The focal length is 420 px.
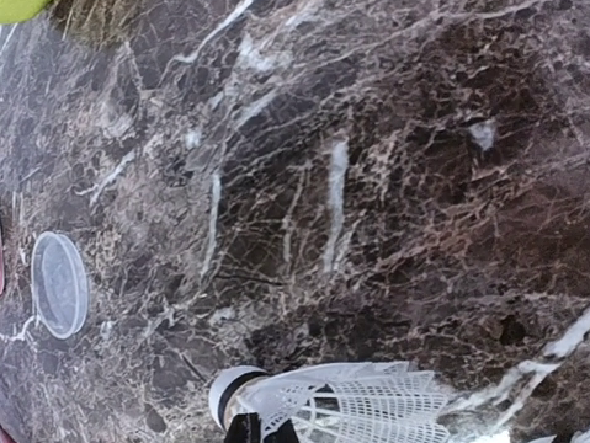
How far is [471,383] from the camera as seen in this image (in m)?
0.112

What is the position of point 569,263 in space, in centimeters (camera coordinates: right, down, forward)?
(7.4, 1.1, 9.7)

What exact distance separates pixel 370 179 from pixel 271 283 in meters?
0.052

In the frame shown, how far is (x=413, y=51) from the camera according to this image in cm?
11.7

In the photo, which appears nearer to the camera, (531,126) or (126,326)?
(531,126)

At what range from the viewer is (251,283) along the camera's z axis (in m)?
0.153

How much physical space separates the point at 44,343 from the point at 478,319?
0.912ft

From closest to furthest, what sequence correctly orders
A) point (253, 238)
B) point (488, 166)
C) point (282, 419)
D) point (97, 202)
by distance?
point (282, 419) < point (488, 166) < point (253, 238) < point (97, 202)

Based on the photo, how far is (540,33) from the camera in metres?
0.097

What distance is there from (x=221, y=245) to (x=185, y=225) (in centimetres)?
2.1

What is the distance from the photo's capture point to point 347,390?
0.116 metres

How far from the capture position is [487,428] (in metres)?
0.109

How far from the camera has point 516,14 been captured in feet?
0.327

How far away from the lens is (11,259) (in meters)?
0.281

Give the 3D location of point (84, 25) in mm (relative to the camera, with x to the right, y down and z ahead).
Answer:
(-125, -119, 213)

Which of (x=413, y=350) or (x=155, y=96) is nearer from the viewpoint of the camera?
(x=413, y=350)

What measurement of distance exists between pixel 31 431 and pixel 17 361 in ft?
0.230

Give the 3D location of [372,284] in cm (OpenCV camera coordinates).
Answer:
(2.4, 2.0, 12.9)

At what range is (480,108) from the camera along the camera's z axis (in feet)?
0.355

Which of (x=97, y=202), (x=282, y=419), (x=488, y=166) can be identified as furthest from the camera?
(x=97, y=202)

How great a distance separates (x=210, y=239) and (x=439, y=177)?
9.0cm

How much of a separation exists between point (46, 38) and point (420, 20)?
258mm

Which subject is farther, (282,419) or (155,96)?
(155,96)
